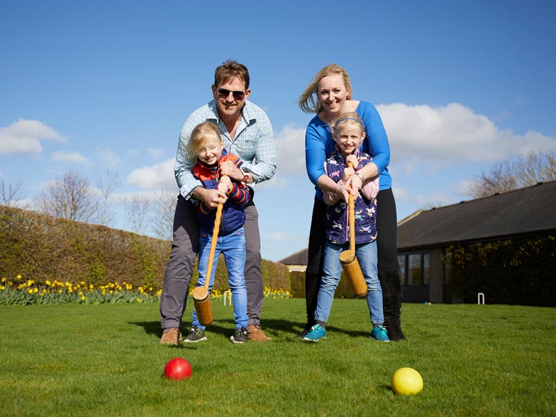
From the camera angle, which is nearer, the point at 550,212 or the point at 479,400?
the point at 479,400

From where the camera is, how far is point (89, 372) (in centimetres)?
281

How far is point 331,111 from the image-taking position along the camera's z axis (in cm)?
421

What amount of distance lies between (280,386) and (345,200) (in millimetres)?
1780

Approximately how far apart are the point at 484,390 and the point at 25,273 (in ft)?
29.4

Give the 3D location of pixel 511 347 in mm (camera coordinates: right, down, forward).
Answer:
(1739, 1031, 3824)

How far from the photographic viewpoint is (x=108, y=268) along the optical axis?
1141 cm

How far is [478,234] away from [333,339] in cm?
1502

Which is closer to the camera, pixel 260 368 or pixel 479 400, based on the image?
pixel 479 400

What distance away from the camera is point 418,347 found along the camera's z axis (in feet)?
12.0

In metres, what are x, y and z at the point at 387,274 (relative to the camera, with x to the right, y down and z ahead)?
(0.91, 0.55, 4.25)

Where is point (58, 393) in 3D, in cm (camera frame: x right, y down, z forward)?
(-99, 83, 232)

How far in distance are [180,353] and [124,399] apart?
3.83 feet

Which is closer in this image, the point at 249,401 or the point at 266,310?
the point at 249,401

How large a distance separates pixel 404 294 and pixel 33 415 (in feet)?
73.4

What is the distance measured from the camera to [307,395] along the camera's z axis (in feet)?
7.51

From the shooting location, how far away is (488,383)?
2553 mm

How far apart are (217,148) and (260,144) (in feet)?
1.82

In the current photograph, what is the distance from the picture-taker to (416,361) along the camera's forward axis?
315 centimetres

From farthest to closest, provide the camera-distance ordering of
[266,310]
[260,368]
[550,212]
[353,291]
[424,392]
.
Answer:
[550,212] → [266,310] → [353,291] → [260,368] → [424,392]

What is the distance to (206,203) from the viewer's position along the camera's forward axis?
12.7 ft

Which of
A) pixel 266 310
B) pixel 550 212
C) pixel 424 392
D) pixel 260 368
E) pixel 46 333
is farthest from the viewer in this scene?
pixel 550 212

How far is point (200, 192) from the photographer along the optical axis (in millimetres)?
3891
